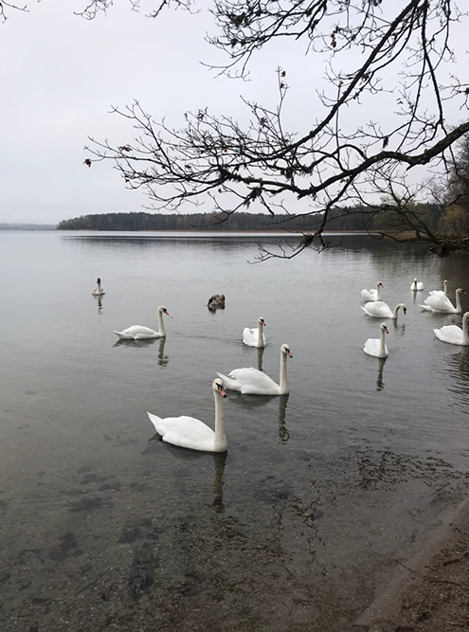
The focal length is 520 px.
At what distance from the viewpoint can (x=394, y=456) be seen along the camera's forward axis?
729 centimetres

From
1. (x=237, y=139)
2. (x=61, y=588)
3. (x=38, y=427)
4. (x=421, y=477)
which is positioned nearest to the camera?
(x=237, y=139)

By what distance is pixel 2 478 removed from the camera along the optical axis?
22.0 feet

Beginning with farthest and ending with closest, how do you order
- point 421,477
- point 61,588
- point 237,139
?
point 421,477
point 61,588
point 237,139

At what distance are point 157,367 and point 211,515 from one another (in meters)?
6.35

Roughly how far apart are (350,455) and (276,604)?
307 cm

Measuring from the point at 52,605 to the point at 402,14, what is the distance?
20.2 feet

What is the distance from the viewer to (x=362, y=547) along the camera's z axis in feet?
17.5

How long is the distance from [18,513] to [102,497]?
95cm

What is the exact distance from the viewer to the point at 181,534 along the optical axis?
5.61 m

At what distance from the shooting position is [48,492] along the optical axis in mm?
6426

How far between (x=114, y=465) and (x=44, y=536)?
1582 millimetres

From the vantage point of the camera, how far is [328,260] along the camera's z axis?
144ft

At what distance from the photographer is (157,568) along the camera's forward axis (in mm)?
5094

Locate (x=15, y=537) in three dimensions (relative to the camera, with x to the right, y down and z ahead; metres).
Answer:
(-2.34, 2.37, 5.55)

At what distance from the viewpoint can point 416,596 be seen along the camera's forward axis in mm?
4527

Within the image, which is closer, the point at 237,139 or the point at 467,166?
the point at 237,139

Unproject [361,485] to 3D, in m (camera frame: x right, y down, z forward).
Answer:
(1.60, 2.14, 6.55)

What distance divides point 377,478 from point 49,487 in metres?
4.17

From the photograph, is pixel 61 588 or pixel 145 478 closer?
pixel 61 588

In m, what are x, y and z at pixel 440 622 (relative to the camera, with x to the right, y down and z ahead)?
(1.64, 2.45, 4.16)

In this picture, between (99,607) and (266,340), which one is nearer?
(99,607)

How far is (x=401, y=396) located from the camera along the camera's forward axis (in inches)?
384
